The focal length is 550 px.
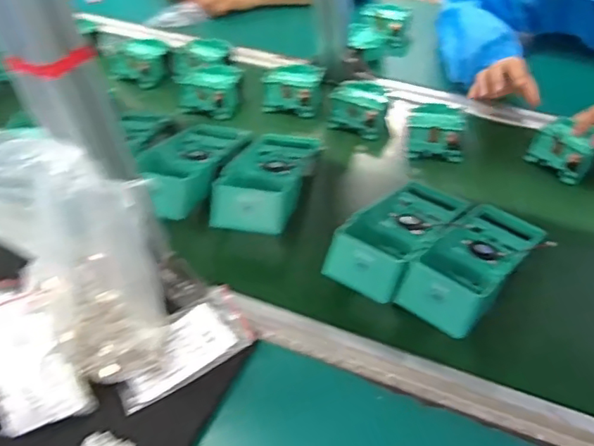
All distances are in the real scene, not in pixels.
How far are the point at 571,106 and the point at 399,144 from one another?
1.421 ft

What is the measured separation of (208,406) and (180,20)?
72.7 centimetres

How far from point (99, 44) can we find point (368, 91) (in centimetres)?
49.7

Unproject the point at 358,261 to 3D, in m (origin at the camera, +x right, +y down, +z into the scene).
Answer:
(0.063, 0.039, 0.543)

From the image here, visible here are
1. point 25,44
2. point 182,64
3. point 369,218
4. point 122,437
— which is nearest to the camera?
point 25,44

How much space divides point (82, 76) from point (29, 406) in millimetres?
266

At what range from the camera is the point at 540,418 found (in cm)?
44.7

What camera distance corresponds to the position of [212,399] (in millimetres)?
492

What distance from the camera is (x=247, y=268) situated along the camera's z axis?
62.7cm

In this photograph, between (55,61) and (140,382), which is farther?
(140,382)

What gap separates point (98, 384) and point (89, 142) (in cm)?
20.8

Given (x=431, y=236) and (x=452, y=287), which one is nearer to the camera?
(x=452, y=287)

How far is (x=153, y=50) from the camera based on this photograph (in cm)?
88.4

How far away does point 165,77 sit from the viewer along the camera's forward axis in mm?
887

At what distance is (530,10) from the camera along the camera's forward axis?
83.7 centimetres

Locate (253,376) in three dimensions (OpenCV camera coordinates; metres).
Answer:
(-0.036, 0.138, 0.505)

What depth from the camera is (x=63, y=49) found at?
414 millimetres

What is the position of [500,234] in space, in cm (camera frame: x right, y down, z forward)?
(22.7, 1.4, 58.4)

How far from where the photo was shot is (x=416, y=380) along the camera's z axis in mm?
488

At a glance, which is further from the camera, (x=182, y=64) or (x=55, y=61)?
(x=182, y=64)

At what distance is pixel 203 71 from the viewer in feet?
2.78

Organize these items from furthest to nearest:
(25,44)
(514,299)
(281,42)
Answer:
(281,42) > (514,299) > (25,44)

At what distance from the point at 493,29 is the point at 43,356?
70.1cm
